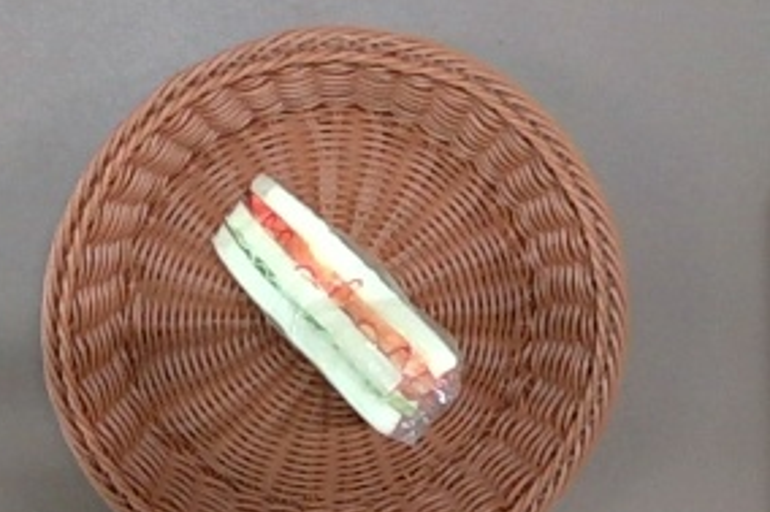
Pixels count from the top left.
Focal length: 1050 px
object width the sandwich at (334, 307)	5.2 centimetres
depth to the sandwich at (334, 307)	48.1 centimetres
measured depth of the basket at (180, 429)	57.3 centimetres
